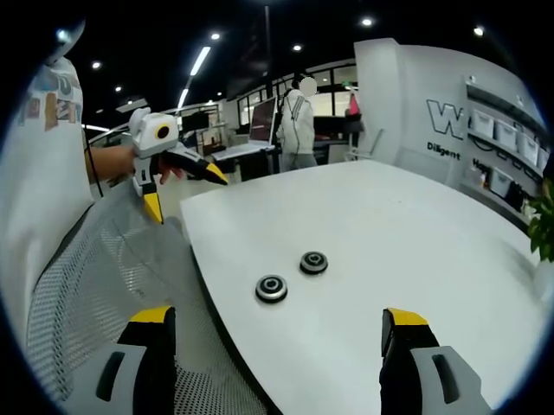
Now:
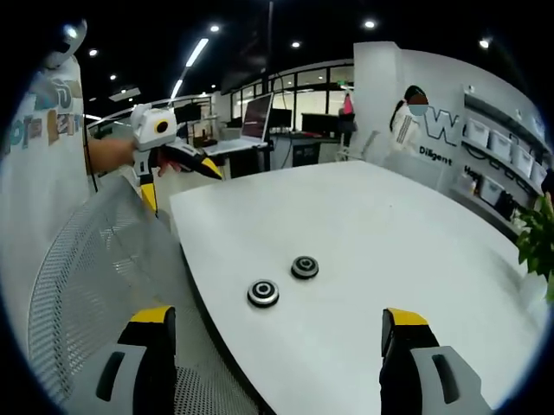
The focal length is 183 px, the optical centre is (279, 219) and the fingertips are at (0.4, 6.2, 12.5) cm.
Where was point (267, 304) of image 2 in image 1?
[275, 299]
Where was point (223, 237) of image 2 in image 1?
[233, 237]
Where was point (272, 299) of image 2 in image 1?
[280, 295]
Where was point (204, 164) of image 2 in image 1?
[209, 170]
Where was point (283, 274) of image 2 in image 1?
[291, 269]
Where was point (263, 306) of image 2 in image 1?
[271, 301]
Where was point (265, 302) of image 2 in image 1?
[273, 297]
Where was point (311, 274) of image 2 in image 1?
[319, 269]
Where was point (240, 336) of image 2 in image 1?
[247, 332]
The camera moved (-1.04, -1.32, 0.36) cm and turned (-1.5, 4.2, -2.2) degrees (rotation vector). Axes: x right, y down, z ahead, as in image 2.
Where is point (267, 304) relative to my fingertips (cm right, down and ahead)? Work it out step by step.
In image 1: (275, 299)
Lens distortion: too large to triangulate
Estimated depth: about 22.6 cm
Right of the camera: about -1.5 cm
Down from the camera: about 11.4 cm
From the fingertips = (right, down, depth) - fingertips = (-1.5, 11.4, 22.6) - (0.4, 6.2, 12.5) = (-1.9, 5.2, 10.1) cm
Would the fingertips close on that exact spot? no
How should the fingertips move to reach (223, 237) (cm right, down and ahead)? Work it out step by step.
In image 1: (233, 237)
Lens distortion: small
Corrected for the turn = (233, 237) rotated by (1.5, -4.2, 2.2) degrees = (218, 230)
Disparity in y = 230 - 237 = -7 px, too small to triangulate
Estimated depth: about 36.5 cm
Right of the camera: about -11.4 cm
Down from the camera: about 3.7 cm
From the fingertips = (right, down, depth) - fingertips = (-11.4, 3.7, 36.5) - (0.4, 6.2, 12.5) = (-11.8, -2.5, 24.0) cm
Would the fingertips close on that exact spot? no
